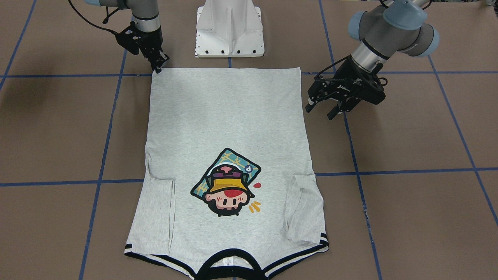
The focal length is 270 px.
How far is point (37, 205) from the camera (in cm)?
77.9
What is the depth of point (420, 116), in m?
0.96
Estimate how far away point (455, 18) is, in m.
1.19
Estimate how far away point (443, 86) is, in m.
1.02
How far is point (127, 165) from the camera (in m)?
0.84
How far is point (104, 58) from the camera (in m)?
1.00
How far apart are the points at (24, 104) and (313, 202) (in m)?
1.00
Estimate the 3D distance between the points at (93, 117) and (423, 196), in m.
1.10
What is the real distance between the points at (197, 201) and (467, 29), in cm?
133.1
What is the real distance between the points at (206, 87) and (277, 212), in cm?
50.1
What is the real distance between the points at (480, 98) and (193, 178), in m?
1.09
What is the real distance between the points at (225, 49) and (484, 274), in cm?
108.0
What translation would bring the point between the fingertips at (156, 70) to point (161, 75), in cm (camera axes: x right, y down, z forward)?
2.0, 1.8, -0.7
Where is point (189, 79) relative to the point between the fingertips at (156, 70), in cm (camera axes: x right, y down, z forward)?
12.1, 3.4, -1.0
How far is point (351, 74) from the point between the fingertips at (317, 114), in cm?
15.8
